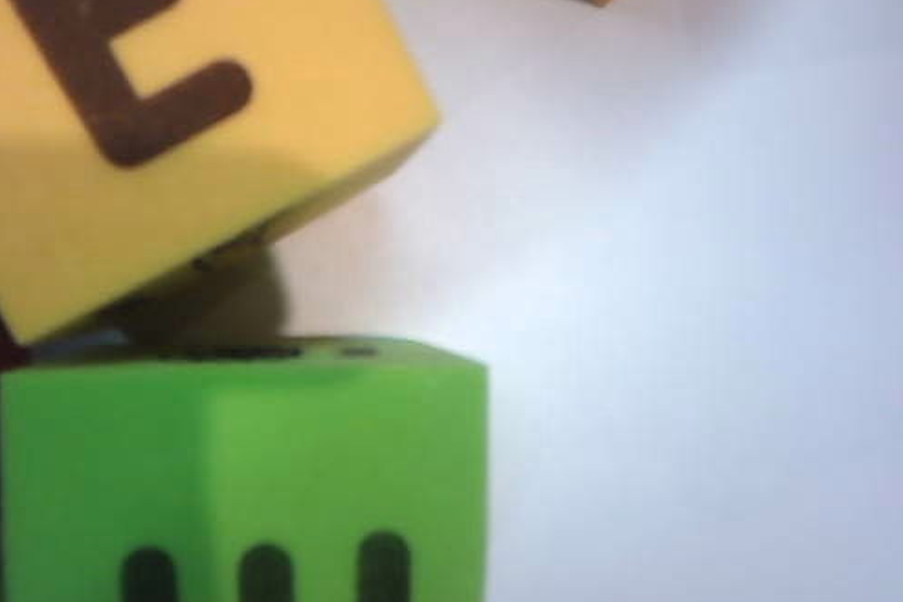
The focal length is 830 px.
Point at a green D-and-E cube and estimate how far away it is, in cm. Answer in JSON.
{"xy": [248, 529], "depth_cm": 8.5}
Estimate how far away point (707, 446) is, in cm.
13.9
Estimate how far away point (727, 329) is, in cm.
13.9
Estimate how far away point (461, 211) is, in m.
0.14
